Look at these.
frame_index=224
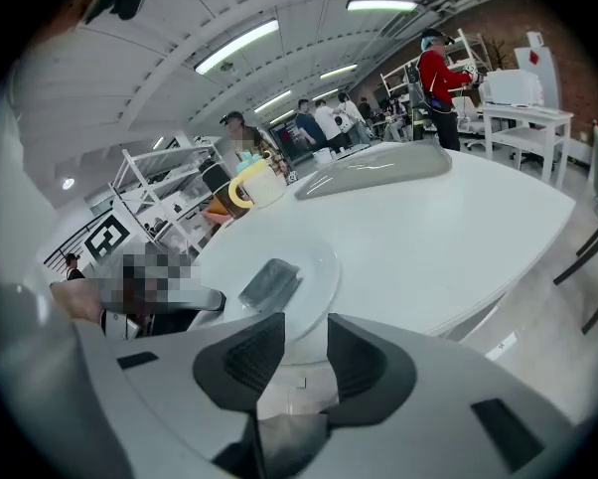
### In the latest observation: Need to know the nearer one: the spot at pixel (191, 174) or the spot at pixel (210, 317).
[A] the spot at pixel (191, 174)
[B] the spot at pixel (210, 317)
B

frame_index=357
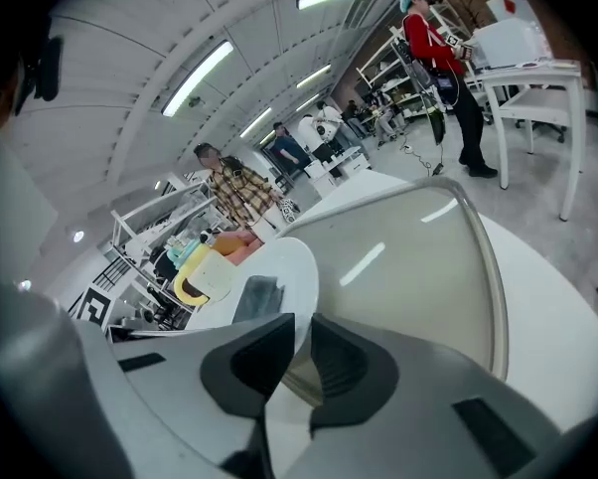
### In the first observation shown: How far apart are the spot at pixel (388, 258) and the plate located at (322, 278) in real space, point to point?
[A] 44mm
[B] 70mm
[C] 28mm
B

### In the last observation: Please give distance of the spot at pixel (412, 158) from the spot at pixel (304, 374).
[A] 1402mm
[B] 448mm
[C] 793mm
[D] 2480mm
D

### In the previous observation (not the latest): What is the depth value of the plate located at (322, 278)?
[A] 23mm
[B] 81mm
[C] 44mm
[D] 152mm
D

